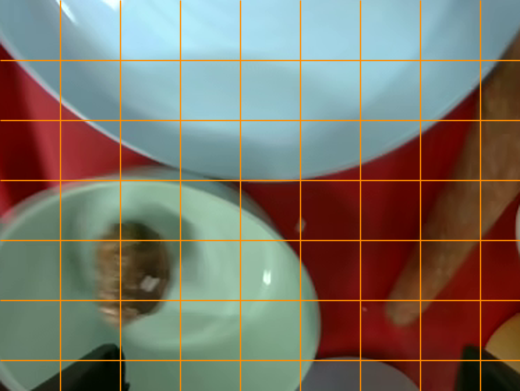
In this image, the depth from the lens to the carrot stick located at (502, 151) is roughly 150 mm.
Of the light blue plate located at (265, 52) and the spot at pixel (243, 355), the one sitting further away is the spot at pixel (243, 355).
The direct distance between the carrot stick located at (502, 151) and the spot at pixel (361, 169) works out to 55 mm.
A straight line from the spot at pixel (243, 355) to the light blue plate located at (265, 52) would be 124 mm long.
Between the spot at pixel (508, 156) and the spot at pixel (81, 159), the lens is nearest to the spot at pixel (508, 156).
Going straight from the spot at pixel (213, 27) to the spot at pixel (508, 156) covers 112 mm.
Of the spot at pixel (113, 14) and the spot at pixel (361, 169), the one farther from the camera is the spot at pixel (361, 169).
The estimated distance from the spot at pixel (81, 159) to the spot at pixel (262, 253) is 81 mm.
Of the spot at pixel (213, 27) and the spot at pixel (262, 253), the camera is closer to the spot at pixel (213, 27).
